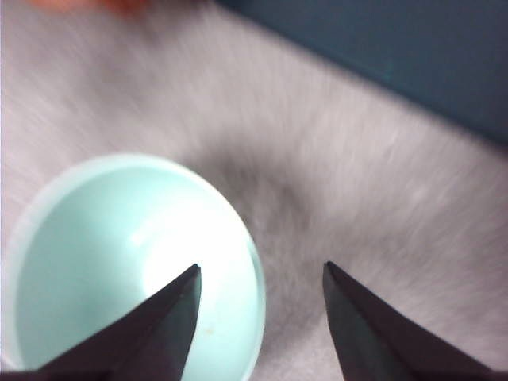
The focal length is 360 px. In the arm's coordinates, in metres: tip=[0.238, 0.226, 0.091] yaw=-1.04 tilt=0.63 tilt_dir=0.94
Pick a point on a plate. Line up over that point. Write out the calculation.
Plate: pixel (397, 55)
Going straight down, the gripper lands at: (298, 271)
Gap right in the image ≈ 0.055 m
Gap up in the image ≈ 0.111 m
Image right, in the arm's axes = (cos(yaw), sin(yaw)) = (cos(-1.04), sin(-1.04)) = (0.506, -0.862)
Image up, in the arm's axes = (-sin(yaw), cos(yaw)) = (0.862, 0.506)
Move = gap right · image right + gap up · image up = 0.055 · (0.506, -0.862) + 0.111 · (0.862, 0.506) = (0.124, 0.009) m
Target = tip + move = (0.238, 0.226) + (0.124, 0.009) = (0.362, 0.235) m
Distance to move = √(0.124² + 0.009²) = 0.124 m
Lined up before moving (within 0.02 m)? 0.124 ≥ 0.02, so no
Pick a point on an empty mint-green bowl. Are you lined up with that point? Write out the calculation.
Empty mint-green bowl: pixel (119, 269)
Going straight down, the gripper lands at: (298, 271)
Gap right in the image ≈ -0.103 m
Gap up in the image ≈ 0.000 m
Image right, in the arm's axes = (cos(yaw), sin(yaw)) = (cos(-1.04), sin(-1.04)) = (0.506, -0.862)
Image up, in the arm's axes = (-sin(yaw), cos(yaw)) = (0.862, 0.506)
Move = gap right · image right + gap up · image up = -0.103 · (0.506, -0.862) + 0.000 · (0.862, 0.506) = (-0.052, 0.089) m
Target = tip + move = (0.238, 0.226) + (-0.052, 0.089) = (0.186, 0.315) m
Distance to move = √((-0.052)² + 0.089²) = 0.103 m
Lined up (within 0.02 m)? 0.103 ≥ 0.02, so no
